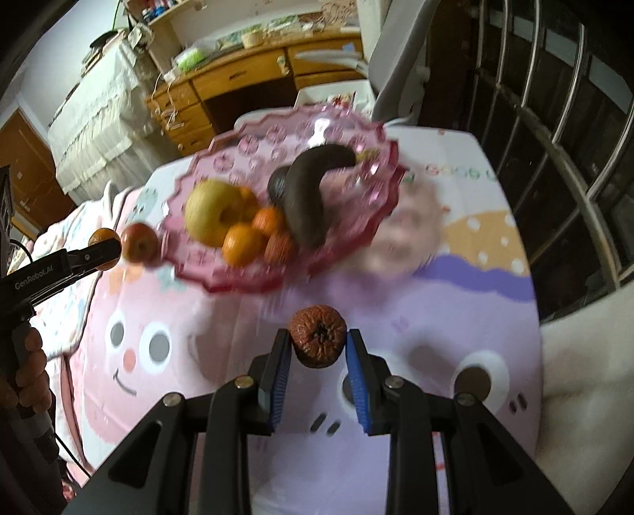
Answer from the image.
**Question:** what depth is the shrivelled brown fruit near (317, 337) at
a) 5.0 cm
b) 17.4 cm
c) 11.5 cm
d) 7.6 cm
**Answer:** c)

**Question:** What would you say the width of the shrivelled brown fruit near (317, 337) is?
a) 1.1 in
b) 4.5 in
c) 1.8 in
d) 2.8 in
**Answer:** a)

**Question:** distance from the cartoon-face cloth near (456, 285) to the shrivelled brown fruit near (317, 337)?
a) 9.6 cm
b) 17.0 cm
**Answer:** b)

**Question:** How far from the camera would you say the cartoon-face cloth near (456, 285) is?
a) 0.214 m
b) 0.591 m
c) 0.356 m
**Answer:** a)

